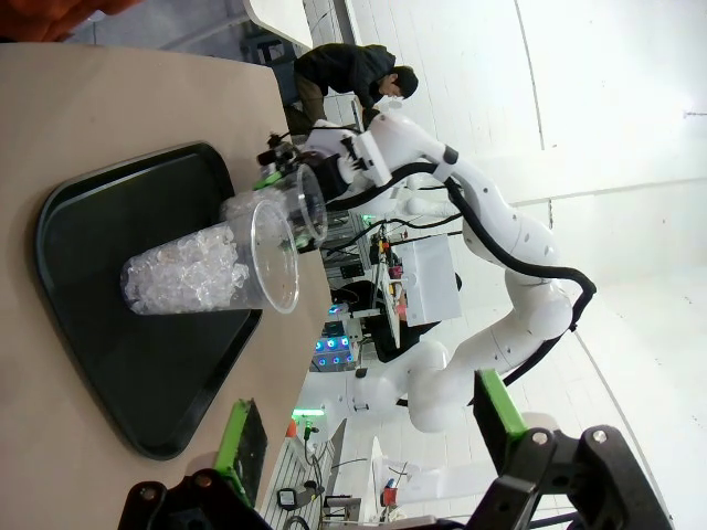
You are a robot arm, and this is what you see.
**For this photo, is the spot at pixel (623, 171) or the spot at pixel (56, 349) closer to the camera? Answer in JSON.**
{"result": "spot at pixel (56, 349)"}

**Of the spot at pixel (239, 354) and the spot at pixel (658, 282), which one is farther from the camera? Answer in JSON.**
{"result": "spot at pixel (658, 282)"}

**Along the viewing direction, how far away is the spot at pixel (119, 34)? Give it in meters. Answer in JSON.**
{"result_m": 1.31}

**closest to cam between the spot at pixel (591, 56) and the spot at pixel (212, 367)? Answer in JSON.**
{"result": "spot at pixel (212, 367)"}

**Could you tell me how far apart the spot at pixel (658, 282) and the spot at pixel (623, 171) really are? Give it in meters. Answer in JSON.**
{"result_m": 1.44}

